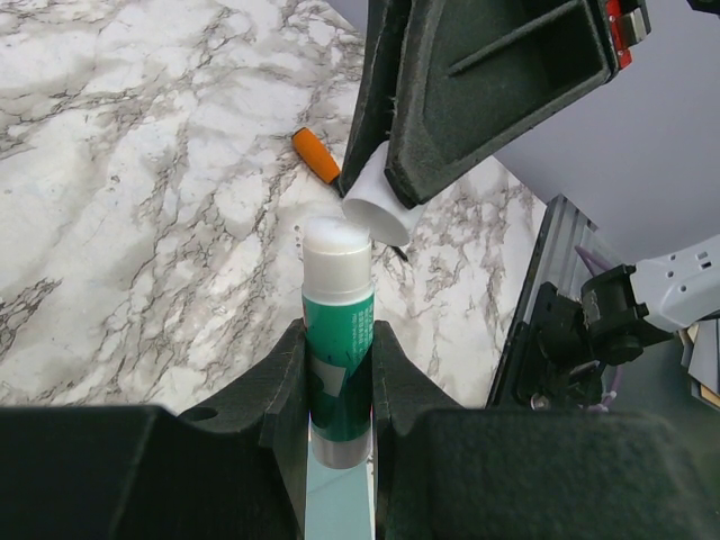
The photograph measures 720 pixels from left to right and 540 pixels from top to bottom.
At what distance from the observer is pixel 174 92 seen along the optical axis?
449 mm

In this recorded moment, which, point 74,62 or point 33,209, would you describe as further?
point 74,62

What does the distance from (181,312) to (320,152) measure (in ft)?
0.749

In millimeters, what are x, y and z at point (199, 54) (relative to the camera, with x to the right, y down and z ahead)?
(-183, -246, 487)

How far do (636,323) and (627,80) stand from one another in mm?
363

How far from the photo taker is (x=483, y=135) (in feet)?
0.388

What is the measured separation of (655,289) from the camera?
420 mm

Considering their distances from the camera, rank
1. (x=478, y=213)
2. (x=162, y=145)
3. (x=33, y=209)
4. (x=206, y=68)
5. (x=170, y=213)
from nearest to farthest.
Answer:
(x=33, y=209) → (x=170, y=213) → (x=162, y=145) → (x=206, y=68) → (x=478, y=213)

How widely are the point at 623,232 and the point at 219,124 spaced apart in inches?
25.90

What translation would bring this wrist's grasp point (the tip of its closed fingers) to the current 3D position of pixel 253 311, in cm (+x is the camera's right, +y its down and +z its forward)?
(-9.0, 1.2, 24.0)

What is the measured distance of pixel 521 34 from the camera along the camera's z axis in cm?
12.0

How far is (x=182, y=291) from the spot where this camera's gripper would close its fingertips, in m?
0.259

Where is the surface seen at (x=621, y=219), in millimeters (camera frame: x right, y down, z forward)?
(429, -92, 727)

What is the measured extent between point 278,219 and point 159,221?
112 mm

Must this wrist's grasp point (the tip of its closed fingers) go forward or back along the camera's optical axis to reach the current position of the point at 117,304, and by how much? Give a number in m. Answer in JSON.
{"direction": "forward", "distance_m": 0.186}

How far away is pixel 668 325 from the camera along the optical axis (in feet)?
1.370

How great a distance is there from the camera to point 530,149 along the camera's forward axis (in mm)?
709

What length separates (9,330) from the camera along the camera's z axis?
29.4 centimetres

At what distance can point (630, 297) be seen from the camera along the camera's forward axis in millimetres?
444

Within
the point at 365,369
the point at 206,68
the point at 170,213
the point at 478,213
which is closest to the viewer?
the point at 365,369

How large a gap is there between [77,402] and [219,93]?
1.112ft

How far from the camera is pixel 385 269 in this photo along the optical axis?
487 millimetres

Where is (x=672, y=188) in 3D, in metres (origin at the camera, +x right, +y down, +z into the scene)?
(0.466, -0.131, 0.659)

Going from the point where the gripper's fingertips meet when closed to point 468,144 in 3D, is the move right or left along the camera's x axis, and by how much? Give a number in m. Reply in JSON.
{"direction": "right", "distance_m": 0.034}

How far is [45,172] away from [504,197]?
57.1 cm

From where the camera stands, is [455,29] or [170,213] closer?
[455,29]

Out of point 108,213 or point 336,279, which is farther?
point 108,213
